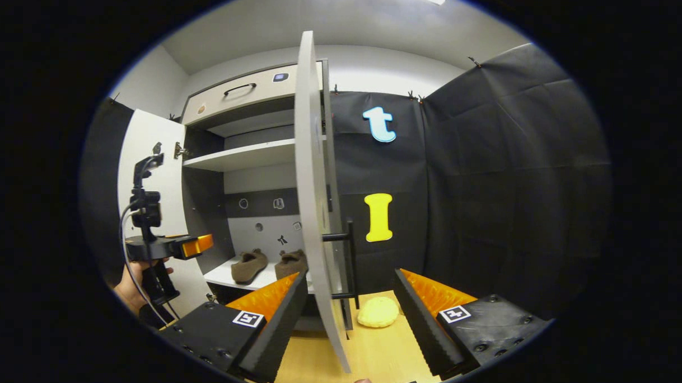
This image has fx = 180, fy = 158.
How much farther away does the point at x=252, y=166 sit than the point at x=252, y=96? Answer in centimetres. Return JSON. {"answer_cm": 26.1}
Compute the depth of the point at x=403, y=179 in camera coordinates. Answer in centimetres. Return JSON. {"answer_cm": 98.3}
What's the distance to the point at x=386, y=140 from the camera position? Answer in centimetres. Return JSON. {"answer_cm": 98.1}
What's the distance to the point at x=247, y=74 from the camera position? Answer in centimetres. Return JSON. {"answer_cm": 39.2}
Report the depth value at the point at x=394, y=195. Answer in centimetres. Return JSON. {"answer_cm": 97.6}
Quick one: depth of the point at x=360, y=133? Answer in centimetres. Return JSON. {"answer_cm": 97.7}
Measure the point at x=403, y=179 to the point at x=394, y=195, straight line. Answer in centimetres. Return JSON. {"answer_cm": 12.1}
